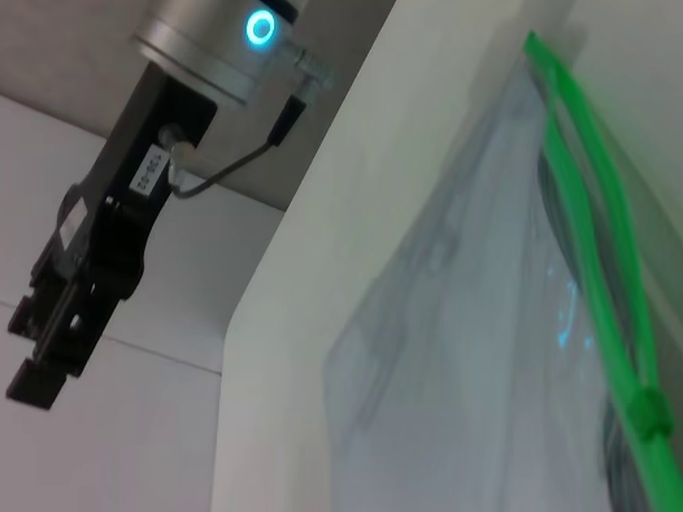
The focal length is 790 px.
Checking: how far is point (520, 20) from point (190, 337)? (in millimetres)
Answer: 615 millimetres
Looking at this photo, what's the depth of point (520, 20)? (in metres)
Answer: 0.482 metres
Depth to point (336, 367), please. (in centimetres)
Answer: 59.2 centimetres
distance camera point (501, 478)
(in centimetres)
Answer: 35.4 centimetres
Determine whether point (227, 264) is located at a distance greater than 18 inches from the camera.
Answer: yes
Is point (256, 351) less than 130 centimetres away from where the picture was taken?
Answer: yes
